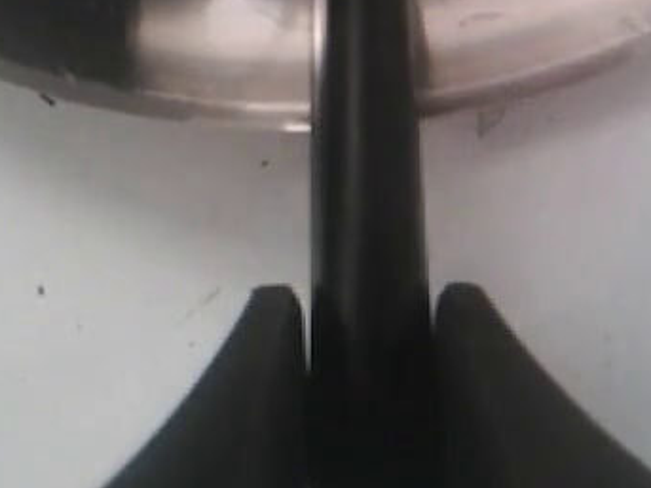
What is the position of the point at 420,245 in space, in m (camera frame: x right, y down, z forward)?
(0.012, 0.000, 0.123)

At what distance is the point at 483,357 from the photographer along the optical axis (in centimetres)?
10.0

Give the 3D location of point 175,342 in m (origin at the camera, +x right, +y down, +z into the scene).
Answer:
(-0.024, 0.016, 0.157)

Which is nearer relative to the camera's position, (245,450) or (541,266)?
(245,450)

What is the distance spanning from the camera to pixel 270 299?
0.12 m

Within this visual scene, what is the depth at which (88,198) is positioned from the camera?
0.16 m

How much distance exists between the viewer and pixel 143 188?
157mm

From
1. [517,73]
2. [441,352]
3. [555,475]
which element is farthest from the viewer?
[517,73]

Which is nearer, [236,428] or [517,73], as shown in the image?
[236,428]

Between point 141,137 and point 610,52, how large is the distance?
3.06 inches

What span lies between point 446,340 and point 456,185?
0.05 m

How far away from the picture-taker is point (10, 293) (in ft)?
0.52

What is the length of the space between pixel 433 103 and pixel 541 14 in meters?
0.02

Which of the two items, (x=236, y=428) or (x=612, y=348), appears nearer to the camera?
(x=236, y=428)

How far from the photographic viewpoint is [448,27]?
14.6 cm

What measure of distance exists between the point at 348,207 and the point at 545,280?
0.04 metres

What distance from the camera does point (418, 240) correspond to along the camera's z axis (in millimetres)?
123

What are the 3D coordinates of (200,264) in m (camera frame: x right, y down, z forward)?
(-0.021, 0.003, 0.156)

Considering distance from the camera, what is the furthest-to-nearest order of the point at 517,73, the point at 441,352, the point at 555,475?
the point at 517,73 > the point at 441,352 > the point at 555,475

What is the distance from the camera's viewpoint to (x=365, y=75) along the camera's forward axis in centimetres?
12.6

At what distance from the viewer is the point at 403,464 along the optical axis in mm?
115

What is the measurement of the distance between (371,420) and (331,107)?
42mm

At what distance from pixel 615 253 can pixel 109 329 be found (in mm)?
83
